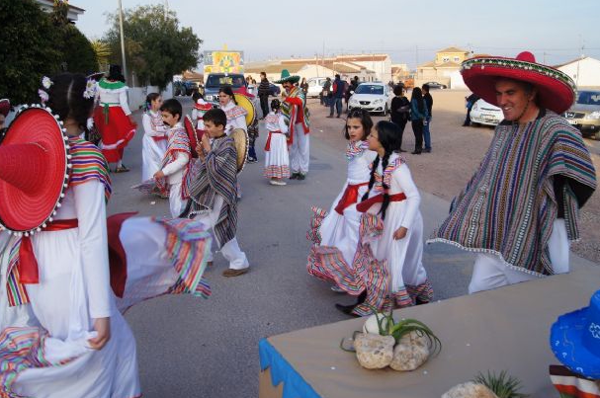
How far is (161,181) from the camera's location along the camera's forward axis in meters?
8.78

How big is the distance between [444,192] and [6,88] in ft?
28.4

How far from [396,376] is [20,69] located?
11128mm

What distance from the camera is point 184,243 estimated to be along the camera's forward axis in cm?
272

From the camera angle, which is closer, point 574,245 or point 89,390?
point 89,390

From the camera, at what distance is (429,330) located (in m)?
2.47

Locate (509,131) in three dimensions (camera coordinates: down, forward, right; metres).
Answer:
(-0.42, 3.45, 1.32)

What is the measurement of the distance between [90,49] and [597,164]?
61.4 ft

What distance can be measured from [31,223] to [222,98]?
750 centimetres

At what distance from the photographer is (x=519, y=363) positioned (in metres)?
2.36

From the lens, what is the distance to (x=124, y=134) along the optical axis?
11.4 metres

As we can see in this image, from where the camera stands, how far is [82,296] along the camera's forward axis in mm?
2329

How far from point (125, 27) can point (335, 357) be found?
45432 mm

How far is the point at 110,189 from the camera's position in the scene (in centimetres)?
244

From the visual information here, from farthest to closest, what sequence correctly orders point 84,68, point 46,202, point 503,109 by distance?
point 84,68 > point 503,109 > point 46,202

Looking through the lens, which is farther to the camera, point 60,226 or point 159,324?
point 159,324

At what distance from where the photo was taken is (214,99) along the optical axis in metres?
23.9

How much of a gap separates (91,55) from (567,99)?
2176 centimetres

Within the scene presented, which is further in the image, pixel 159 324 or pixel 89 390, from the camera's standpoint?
pixel 159 324

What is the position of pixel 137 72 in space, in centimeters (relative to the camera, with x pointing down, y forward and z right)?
(-867, 3784, -1111)

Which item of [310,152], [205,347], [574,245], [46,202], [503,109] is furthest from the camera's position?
[310,152]

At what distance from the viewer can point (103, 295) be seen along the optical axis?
7.58 ft

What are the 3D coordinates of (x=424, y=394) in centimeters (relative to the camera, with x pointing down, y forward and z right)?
(76, 213, 48)
